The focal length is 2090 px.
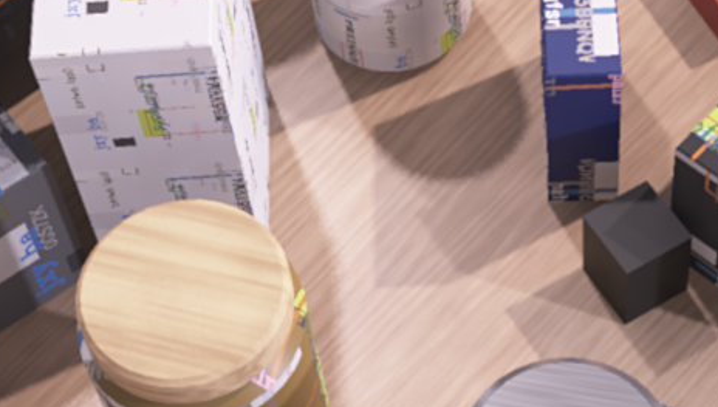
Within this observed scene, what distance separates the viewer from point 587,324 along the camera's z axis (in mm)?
780

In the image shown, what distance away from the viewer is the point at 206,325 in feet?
2.130

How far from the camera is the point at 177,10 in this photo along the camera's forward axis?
0.686 meters

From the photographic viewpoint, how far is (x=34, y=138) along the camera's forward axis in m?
0.848

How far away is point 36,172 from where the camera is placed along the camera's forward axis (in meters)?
0.745

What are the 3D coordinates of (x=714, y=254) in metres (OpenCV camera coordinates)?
(0.131, 0.019, 0.767)

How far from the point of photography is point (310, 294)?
2.616ft

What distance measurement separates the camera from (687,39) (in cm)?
84.6

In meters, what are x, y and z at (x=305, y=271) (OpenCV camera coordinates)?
(-0.020, 0.026, 0.803)

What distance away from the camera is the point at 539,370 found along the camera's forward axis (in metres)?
0.634

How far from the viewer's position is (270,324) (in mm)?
648

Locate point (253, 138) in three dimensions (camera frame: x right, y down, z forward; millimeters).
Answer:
(-39, -24, 781)
